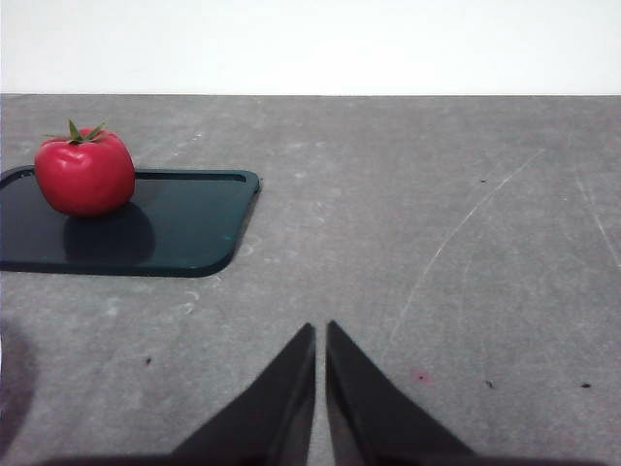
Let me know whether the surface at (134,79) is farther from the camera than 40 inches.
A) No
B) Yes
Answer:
A
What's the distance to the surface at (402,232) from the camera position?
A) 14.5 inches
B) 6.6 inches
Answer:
A
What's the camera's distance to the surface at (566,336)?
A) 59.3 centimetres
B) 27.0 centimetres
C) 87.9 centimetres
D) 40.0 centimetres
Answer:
B
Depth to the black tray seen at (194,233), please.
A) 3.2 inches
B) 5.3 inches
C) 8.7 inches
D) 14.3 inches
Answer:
D
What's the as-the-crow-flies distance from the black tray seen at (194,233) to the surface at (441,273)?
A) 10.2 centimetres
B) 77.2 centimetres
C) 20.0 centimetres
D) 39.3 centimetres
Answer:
C
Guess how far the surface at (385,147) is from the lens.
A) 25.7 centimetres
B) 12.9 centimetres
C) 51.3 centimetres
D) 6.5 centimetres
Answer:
C
